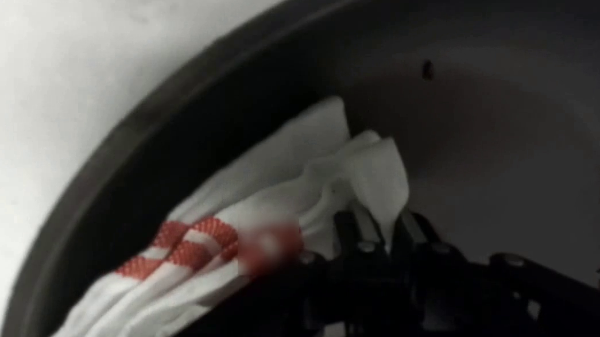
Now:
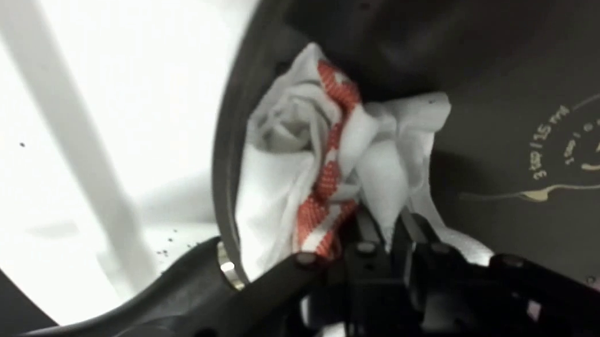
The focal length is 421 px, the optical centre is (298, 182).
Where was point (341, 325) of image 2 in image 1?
moved
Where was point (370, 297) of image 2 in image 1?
on the gripper
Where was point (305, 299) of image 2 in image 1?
on the gripper
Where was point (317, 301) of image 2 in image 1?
on the gripper
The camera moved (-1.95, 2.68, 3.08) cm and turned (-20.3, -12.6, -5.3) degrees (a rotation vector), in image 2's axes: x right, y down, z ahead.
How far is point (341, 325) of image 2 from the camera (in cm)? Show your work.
In image 1: it moved, so can't triangulate
Depth by eye ~ 12.7 cm
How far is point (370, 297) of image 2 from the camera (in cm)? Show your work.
In image 1: it moves with the camera, so can't triangulate
Depth by eye ~ 9.9 cm
